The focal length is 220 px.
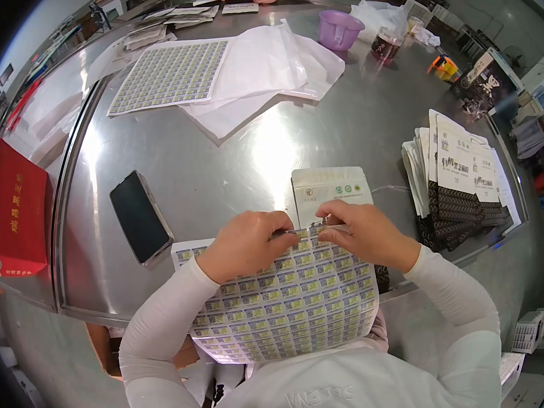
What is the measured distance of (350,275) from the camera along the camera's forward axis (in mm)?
285

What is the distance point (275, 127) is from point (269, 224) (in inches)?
8.76

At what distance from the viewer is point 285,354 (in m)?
0.299

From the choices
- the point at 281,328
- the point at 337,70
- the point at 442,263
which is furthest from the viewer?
the point at 337,70

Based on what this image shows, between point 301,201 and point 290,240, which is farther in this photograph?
point 301,201

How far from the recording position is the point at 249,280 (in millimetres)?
284

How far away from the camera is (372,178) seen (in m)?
0.371

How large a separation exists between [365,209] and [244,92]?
0.338m

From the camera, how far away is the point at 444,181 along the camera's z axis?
1.059 ft

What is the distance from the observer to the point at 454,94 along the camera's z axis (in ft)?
1.667

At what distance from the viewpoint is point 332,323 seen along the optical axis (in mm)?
282

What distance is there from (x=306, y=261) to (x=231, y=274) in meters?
0.117

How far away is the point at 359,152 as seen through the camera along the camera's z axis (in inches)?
15.36

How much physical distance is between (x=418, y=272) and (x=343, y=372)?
0.523 feet

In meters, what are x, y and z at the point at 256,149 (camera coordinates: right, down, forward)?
(-0.028, -0.097, 0.374)

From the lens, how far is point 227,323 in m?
0.264

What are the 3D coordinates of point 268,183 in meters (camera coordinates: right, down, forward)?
(-0.007, -0.033, 0.353)

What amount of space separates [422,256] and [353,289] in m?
0.117

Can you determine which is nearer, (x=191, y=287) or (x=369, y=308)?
(x=191, y=287)

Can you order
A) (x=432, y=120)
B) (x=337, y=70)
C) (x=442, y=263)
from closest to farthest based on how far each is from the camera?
(x=442, y=263) < (x=432, y=120) < (x=337, y=70)

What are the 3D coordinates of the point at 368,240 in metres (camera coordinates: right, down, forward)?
(0.113, 0.043, 0.231)

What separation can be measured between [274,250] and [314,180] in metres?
0.158

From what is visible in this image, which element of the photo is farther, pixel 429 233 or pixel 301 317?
pixel 429 233
